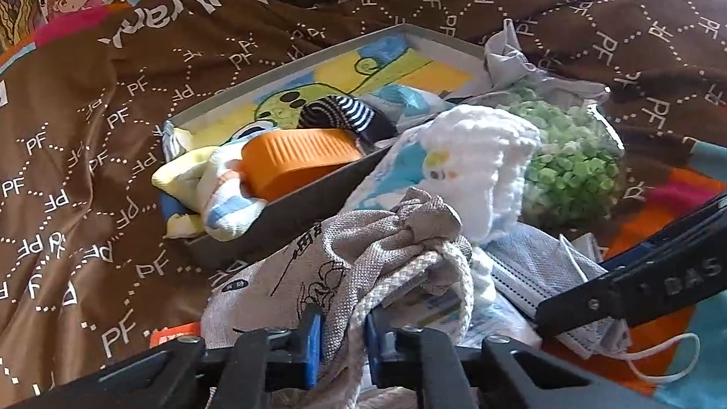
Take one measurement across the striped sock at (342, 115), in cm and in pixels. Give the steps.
Physical size ≈ 8.4 cm
Endpoints: (302, 107), (395, 127)
Size in pixels = √((395 - 302)² + (127 - 107)²) = 95 px
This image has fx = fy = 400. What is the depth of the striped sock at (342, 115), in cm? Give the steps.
Distance from the camera = focal length × physical size / size in pixels = 400 × 8.4 / 95 = 35.4 cm
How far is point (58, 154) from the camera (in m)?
0.411
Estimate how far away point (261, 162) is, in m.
0.283
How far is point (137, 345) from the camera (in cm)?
22.8
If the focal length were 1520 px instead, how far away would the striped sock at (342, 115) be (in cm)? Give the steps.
Distance from the camera = focal length × physical size / size in pixels = 1520 × 8.4 / 95 = 134.4 cm
